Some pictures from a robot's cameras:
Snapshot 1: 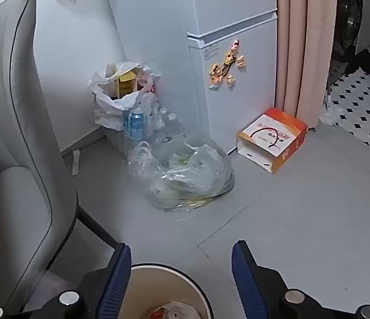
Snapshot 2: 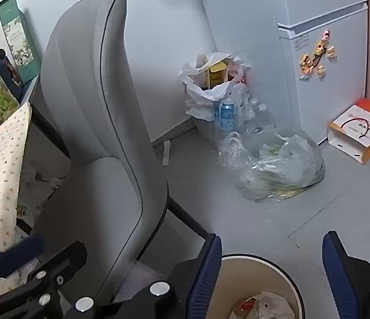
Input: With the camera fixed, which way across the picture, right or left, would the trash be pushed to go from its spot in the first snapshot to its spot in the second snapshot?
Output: Right.
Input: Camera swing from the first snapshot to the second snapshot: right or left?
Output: Left.
